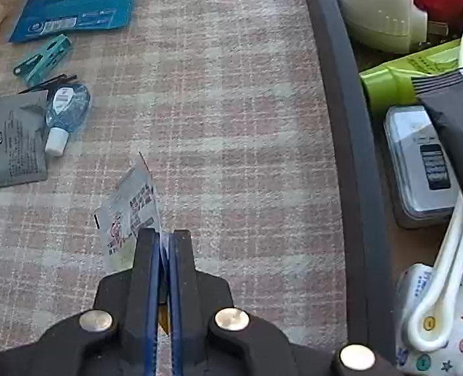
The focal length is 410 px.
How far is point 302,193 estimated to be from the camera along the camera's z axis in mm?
229

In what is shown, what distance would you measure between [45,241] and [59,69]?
0.437 ft

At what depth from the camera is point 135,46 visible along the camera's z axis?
277 millimetres

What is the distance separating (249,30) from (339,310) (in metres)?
0.196

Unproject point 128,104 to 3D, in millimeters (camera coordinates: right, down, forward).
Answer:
(-67, -54, 257)

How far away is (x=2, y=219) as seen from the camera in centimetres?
22.8

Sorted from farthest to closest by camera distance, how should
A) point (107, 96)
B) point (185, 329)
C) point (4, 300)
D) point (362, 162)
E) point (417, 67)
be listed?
point (107, 96) → point (417, 67) → point (4, 300) → point (362, 162) → point (185, 329)

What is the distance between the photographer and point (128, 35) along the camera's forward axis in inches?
11.11

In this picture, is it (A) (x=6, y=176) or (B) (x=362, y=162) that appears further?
(A) (x=6, y=176)

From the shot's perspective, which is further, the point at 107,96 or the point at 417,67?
the point at 107,96

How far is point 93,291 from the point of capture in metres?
0.211

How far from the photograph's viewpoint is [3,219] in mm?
228

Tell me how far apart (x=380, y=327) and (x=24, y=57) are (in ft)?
1.008

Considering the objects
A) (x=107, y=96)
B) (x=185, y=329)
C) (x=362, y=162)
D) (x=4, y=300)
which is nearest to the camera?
(x=185, y=329)

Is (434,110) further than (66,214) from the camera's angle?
No

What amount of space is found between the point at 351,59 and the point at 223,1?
0.134 metres

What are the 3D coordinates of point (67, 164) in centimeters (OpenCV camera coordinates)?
(-10.2, -1.3, 24.2)

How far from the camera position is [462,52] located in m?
0.217

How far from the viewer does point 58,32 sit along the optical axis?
0.290m

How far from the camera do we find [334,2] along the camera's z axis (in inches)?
8.77

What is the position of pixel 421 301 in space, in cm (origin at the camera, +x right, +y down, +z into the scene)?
(8.4, 5.1, 16.2)

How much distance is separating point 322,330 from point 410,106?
136 mm

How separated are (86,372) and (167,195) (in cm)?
16.9
